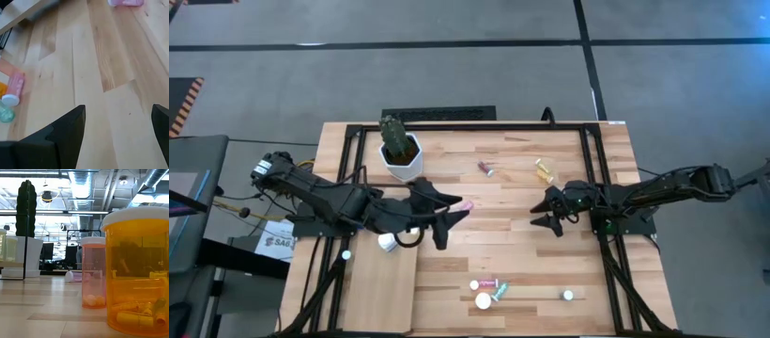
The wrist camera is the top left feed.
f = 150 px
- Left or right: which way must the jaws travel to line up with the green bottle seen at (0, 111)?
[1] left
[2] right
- 1
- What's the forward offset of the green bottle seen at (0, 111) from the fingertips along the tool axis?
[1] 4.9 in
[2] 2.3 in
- 1
